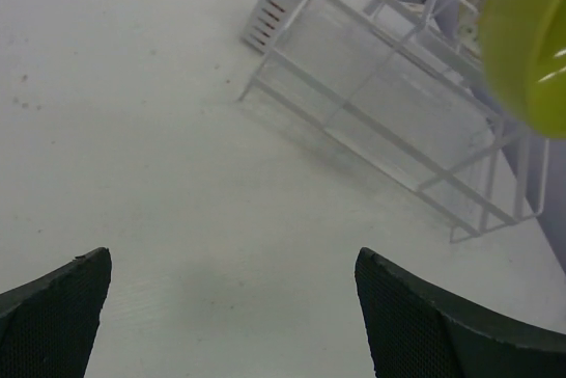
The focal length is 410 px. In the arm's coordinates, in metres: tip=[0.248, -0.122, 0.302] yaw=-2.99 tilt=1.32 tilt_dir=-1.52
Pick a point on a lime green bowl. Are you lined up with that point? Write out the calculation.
Lime green bowl: pixel (528, 17)
Spot straight below the gripper: (129, 358)
Gap right in the image ≈ 0.116 m
Gap up in the image ≈ 0.112 m
Image right, in the arm's axes = (cos(yaw), sin(yaw)) = (cos(-2.99), sin(-2.99)) = (-0.989, -0.151)
Image up, in the arm's axes = (-sin(yaw), cos(yaw)) = (0.151, -0.989)
Move = gap right × image right + gap up × image up = 0.116 × (-0.989, -0.151) + 0.112 × (0.151, -0.989) = (-0.098, -0.128) m
Target = tip + move = (0.248, -0.122) + (-0.098, -0.128) = (0.150, -0.250) m
Length of the move = √((-0.098)² + (-0.128)²) = 0.161 m
Lined up (within 0.02 m)? 0.161 ≥ 0.02, so no
